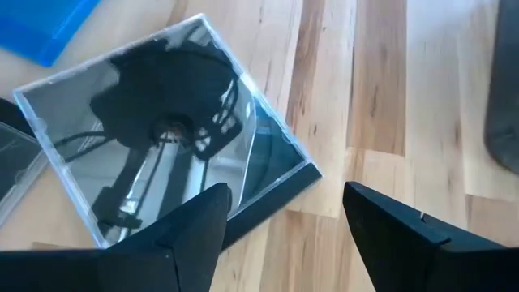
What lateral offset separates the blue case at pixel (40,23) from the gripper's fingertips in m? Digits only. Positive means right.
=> -0.165
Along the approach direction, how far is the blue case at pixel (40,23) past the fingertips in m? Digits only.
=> 0.102
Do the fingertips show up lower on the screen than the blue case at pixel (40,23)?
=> yes
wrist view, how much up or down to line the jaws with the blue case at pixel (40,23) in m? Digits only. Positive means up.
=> +0.072
